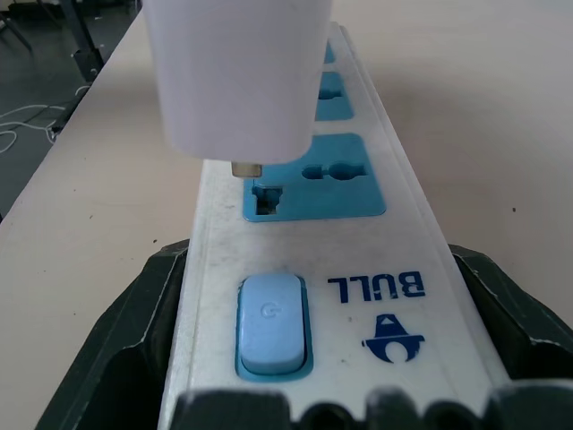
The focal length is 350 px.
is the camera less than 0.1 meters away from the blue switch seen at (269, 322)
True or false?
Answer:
true
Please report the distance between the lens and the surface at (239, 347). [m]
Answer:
Approximately 0.061 meters.
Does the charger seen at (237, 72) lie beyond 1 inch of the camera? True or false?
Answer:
true
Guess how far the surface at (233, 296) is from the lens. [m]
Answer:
I'd estimate 0.068 meters.
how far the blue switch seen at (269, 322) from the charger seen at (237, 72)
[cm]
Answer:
~4.2 centimeters
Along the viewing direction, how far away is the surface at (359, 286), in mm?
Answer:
Approximately 68 millimeters.
